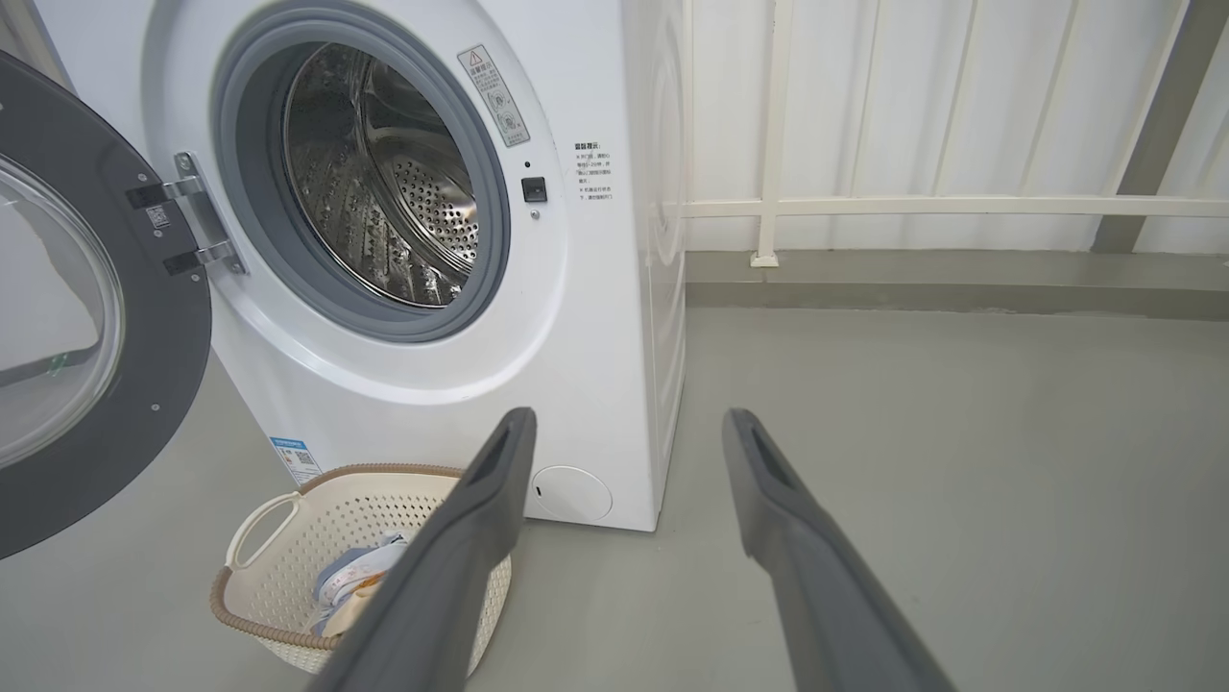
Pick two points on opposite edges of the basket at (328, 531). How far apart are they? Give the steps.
Actual size ≈ 21.7 cm
Edges: (251, 636), (377, 465)
Apparent size = √((377 − 251)² + (636 − 465)²) = 212 px
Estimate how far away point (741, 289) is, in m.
1.15
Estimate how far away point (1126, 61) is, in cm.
85.6
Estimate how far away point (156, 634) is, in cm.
57.4
